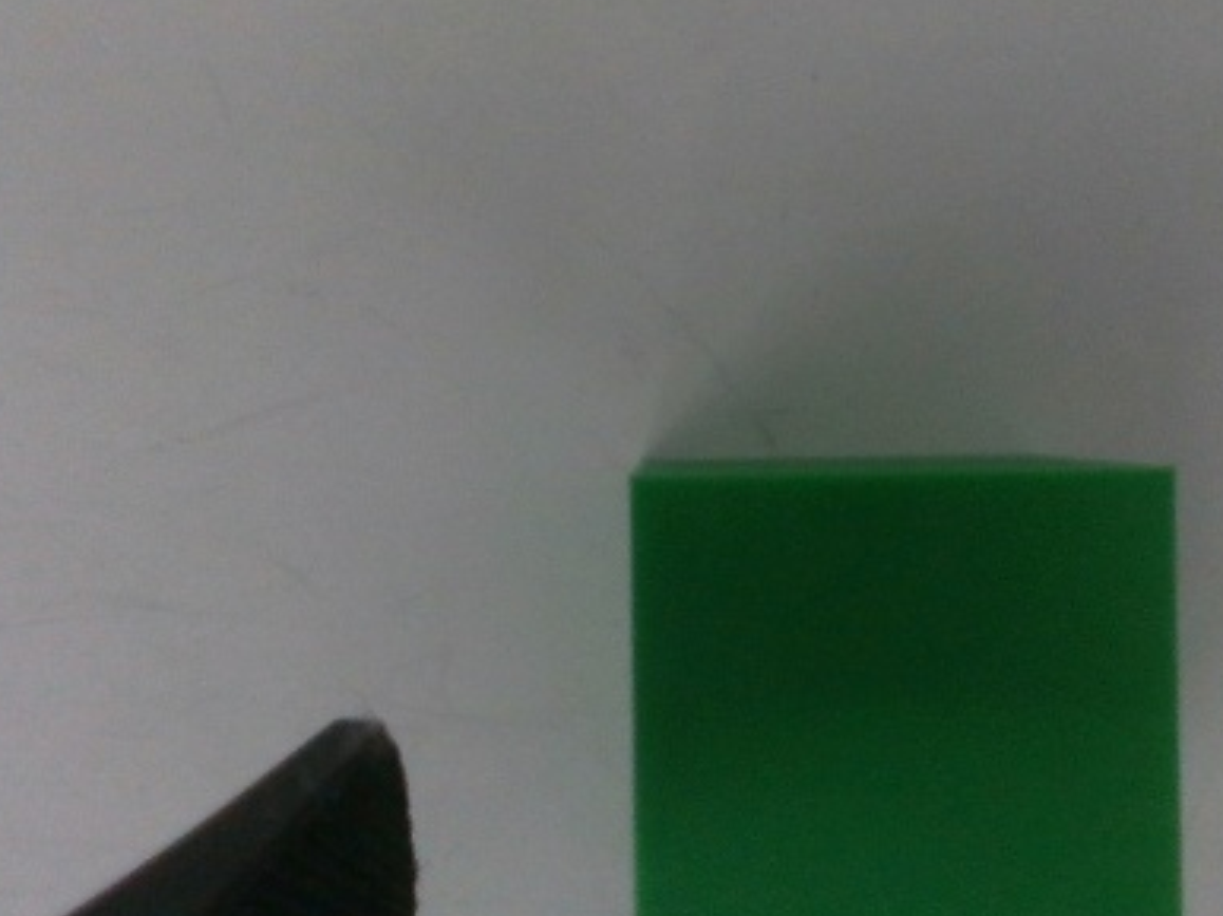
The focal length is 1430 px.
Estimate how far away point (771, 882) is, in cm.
12.5
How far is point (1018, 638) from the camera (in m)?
0.126
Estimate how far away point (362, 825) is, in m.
0.106
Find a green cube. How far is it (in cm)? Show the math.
Pixel: (904, 730)
Edge pixels: (634, 739), (1176, 734)
Size in pixels = sqrt((1176 - 634)^2 + (739 - 734)^2) = 542 px
Real size: about 4.8 cm
Depth = focal length * real size / size in pixels = 1430 * 4.8 / 542 = 12.7 cm
